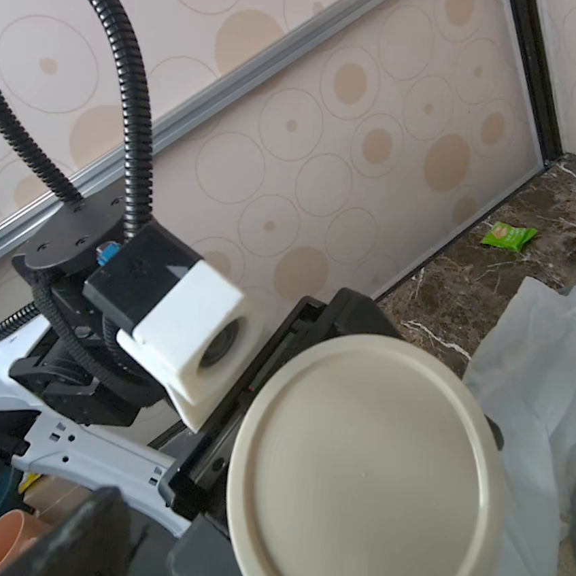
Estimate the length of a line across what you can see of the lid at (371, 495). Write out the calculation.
Actual size ≈ 7.8 cm
Edges: (228, 495), (502, 495)
Size in the image = 502 − 228 = 274 px
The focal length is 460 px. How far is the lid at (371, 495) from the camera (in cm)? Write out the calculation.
Distance from the camera = focal length × actual size / size in the image = 460 × 7.8 / 274 = 13.1 cm
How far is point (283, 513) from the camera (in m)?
0.130
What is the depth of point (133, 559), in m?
0.674
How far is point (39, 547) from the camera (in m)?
0.074
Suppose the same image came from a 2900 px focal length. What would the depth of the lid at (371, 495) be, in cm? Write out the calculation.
Distance from the camera = focal length × actual size / size in the image = 2900 × 7.8 / 274 = 82.6 cm
